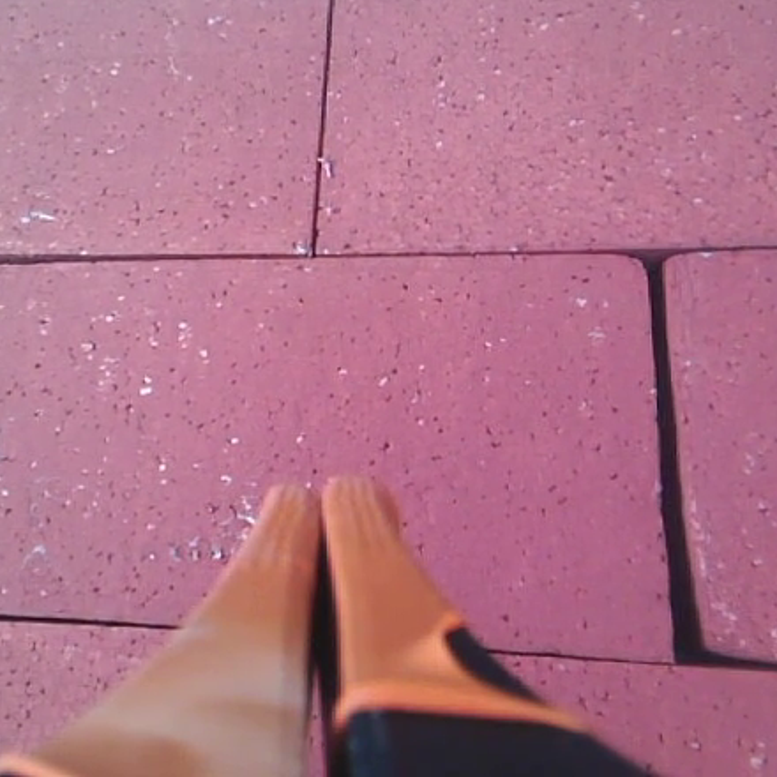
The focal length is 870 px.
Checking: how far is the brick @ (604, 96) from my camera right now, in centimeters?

28.9

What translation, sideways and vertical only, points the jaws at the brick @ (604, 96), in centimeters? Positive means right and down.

(9.4, -3.9)

